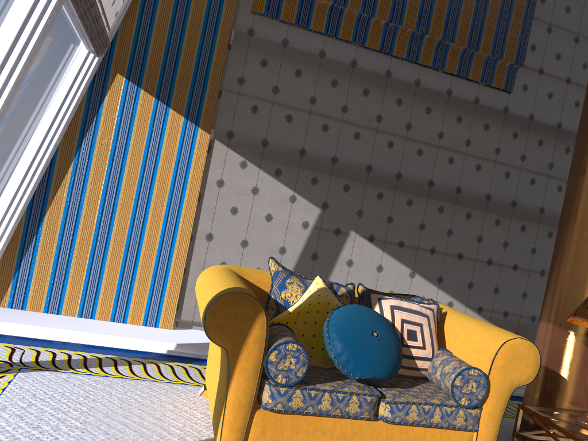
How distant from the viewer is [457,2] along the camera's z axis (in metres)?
4.74

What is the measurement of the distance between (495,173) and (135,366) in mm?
3792

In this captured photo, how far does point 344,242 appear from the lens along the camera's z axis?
15.5 feet

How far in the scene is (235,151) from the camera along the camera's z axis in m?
4.42

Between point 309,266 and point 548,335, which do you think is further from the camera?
point 309,266

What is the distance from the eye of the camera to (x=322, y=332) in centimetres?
281

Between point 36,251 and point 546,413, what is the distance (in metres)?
9.49

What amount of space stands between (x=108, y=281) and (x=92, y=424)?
5.92 feet

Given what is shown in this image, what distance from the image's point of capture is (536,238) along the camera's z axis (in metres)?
5.30

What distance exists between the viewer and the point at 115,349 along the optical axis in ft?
12.5

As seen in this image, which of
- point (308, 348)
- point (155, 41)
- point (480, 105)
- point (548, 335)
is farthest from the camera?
point (480, 105)

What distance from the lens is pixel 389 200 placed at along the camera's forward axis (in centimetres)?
483

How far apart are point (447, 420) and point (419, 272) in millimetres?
2420

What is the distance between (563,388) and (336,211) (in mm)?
2290

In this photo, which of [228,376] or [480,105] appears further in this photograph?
[480,105]

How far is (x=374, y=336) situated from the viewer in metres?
2.65

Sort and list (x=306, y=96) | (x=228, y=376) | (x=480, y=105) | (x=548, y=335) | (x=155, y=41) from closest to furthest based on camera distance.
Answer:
1. (x=228, y=376)
2. (x=548, y=335)
3. (x=155, y=41)
4. (x=306, y=96)
5. (x=480, y=105)

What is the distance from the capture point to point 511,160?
203 inches

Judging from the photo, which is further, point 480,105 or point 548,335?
point 480,105

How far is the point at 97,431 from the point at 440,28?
13.9 ft

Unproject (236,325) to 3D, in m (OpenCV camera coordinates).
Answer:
(-0.31, 0.46, 2.34)

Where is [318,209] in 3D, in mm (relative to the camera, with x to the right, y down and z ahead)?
(123, -152, 4648)

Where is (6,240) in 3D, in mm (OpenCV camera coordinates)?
(-2277, 110, 3880)
